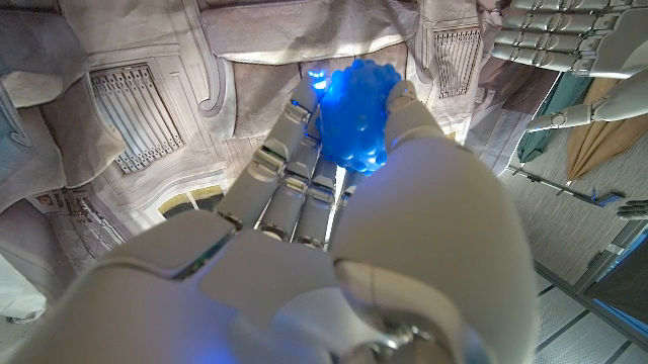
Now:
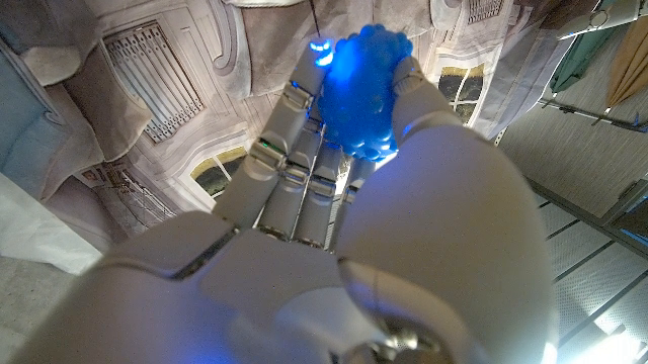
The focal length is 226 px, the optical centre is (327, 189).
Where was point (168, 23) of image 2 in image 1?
[158, 67]
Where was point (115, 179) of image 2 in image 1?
[73, 207]
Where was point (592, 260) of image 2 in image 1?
[570, 330]
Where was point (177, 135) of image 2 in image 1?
[150, 169]
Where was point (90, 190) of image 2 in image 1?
[42, 216]
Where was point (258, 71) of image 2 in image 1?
[243, 116]
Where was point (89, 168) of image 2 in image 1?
[46, 192]
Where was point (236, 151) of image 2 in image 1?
[212, 189]
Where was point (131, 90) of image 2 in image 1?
[108, 121]
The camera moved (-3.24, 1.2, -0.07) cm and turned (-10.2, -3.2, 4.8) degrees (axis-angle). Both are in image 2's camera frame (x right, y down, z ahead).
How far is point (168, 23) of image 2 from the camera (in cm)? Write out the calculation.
In image 1: (158, 67)
Lens distortion: small, but non-square pixels can throw off triangulation
Estimated depth ≈ 40.0 cm
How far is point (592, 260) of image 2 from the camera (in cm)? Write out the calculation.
In image 1: (570, 330)
Lens distortion: small, but non-square pixels can throw off triangulation
Estimated depth ≈ 143.1 cm
